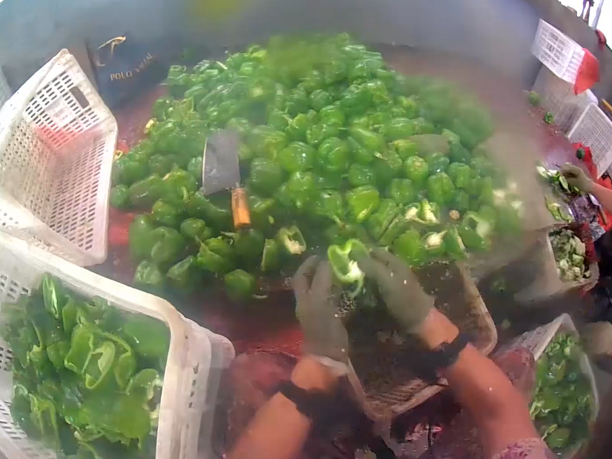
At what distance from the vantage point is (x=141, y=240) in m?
0.50

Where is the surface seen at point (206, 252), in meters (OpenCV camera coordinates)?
(-0.187, 0.045, 0.501)

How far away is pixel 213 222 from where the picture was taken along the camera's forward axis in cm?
57.2

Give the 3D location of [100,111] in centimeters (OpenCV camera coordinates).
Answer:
(-64.4, -35.5, 62.7)

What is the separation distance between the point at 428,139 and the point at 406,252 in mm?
357

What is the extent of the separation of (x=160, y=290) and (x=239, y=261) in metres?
0.17

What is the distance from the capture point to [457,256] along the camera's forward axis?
0.56 metres

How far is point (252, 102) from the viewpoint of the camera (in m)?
0.74

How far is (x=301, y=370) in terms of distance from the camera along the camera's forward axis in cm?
28.9

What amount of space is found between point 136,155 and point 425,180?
724mm

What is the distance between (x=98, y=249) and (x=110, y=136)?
408 mm

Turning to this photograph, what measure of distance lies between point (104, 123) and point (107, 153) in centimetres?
11.9

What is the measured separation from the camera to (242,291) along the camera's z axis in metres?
0.51

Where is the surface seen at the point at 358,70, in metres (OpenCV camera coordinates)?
(0.173, -0.488, 0.746)

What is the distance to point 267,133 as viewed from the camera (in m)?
0.61

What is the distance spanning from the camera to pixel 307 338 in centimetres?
31.7

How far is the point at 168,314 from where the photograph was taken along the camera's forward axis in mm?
235

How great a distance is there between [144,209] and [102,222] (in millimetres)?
121
